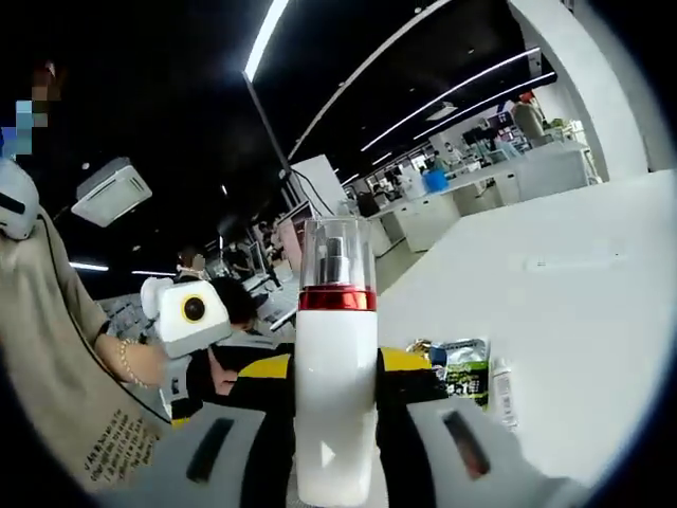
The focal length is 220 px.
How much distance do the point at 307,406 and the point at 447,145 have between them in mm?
5779

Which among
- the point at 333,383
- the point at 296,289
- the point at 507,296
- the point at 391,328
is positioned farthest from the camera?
the point at 296,289

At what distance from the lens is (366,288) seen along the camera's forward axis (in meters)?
0.101

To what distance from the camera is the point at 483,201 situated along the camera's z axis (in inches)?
118.71

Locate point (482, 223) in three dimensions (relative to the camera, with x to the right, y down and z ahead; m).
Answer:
(0.620, -0.124, 0.794)

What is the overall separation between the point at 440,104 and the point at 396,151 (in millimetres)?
1738

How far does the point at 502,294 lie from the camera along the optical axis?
36.9 centimetres

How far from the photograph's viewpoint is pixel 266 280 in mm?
1457

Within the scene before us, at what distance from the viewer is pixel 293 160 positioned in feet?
15.240

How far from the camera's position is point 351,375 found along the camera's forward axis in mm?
85

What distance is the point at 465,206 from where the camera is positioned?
270.5 centimetres

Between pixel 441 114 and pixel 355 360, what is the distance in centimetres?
581.1

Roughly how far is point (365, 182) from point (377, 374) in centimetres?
574.2

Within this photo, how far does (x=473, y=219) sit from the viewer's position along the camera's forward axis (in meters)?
0.917

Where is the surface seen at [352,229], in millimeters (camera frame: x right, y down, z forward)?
(8, -12, 111)

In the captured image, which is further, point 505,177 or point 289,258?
point 505,177

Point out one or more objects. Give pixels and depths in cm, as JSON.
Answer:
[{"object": "thin white tube", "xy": [500, 395], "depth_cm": 17.0}]

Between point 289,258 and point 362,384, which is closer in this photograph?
point 362,384
